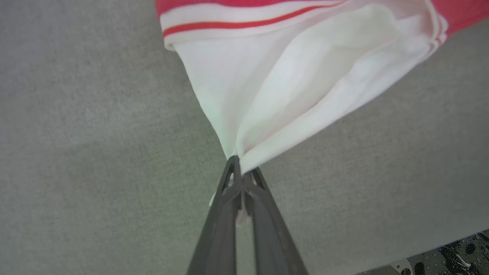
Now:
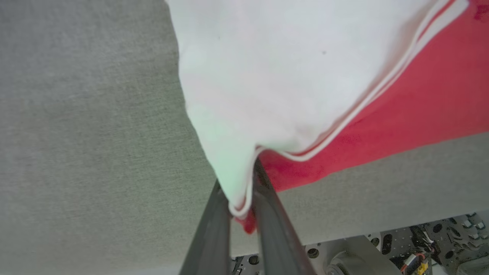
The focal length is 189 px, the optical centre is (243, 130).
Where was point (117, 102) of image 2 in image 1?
[131, 160]
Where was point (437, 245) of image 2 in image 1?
[476, 269]
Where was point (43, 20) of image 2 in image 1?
[69, 98]
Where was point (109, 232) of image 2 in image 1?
out of view
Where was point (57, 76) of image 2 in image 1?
[81, 142]
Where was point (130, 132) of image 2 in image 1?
[142, 185]
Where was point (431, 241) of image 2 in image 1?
[468, 264]
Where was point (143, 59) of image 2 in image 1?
[152, 122]
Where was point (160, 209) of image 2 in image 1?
[172, 257]
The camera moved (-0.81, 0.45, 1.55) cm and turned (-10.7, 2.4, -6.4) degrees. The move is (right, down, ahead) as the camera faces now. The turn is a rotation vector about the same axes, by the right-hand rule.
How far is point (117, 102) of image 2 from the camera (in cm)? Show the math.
In image 1: (131, 160)
Lens distortion: small
With the camera's turn undone = (131, 160) rotated by (10.7, -2.4, 6.4) degrees = (120, 112)
Disparity in y = 112 - 102 = 10 px
Pixels from centre = 112 - 130 = -18 px
Depth = (focal length * move down - pixels from centre * move ahead) / disparity = (189 * 0.45 - (-18) * 1.55) / 10 = (85.05 - (-27.9)) / 10 = 112.95 / 10 = 11.3 cm
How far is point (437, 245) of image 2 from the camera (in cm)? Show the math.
In image 1: (476, 269)
Lens distortion: too large to triangulate
Depth by eye ~ 40.8 cm
